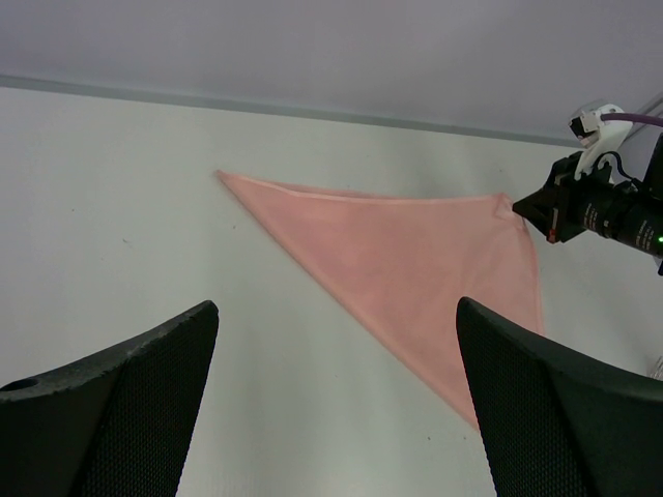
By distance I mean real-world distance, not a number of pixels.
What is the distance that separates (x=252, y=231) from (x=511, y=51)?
1.611 feet

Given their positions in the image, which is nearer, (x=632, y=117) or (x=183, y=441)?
(x=183, y=441)

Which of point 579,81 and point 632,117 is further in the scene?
point 579,81

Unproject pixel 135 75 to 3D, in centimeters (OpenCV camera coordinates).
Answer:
(-28.7, -25.0, 57.4)

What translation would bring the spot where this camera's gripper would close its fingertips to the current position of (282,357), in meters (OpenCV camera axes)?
(-0.063, 0.108, 0.332)

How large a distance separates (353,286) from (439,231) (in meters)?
0.179

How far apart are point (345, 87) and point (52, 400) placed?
2.152 ft

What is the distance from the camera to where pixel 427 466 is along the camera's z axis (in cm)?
47.5

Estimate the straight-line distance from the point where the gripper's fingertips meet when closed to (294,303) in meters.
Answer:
0.372

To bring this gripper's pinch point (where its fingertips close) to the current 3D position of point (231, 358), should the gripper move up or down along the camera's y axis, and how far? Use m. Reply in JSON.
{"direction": "down", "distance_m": 0.105}

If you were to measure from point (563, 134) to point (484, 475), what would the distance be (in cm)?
68.5

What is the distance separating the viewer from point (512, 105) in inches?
29.15

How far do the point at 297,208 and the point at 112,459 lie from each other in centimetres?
50.7

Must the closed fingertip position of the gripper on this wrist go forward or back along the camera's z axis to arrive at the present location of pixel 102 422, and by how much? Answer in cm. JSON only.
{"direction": "back", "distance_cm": 7.3}

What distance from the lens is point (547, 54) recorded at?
649 mm

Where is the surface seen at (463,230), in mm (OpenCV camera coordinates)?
(201, -32, 648)

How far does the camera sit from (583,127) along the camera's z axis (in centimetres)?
41.9

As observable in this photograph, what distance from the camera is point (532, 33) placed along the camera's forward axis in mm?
610

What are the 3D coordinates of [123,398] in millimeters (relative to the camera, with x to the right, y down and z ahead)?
(-44, 31, 84)

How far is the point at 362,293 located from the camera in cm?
54.7

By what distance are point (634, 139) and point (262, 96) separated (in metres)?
0.775

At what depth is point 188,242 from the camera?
509 millimetres

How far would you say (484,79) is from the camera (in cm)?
67.6

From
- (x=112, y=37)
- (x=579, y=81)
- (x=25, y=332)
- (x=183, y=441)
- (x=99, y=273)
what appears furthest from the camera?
(x=579, y=81)

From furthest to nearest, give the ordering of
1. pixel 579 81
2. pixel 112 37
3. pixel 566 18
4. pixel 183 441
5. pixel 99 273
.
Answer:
pixel 579 81, pixel 566 18, pixel 112 37, pixel 99 273, pixel 183 441

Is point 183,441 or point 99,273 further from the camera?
point 99,273

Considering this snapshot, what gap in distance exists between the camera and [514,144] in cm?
78.6
